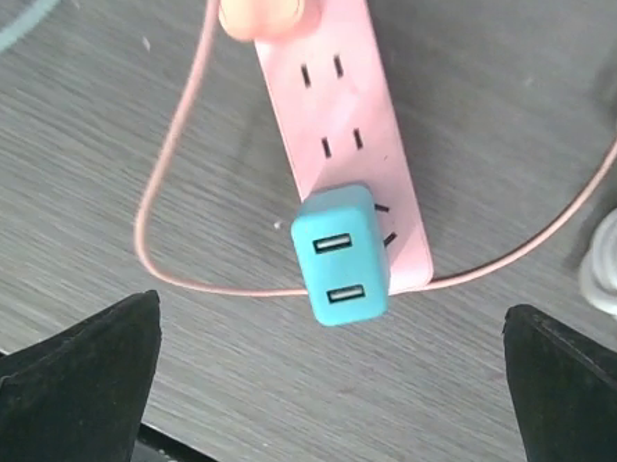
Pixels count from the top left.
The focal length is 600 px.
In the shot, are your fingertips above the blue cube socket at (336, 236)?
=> no
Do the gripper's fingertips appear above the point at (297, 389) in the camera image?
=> yes
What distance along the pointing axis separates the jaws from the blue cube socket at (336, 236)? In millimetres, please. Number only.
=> 45
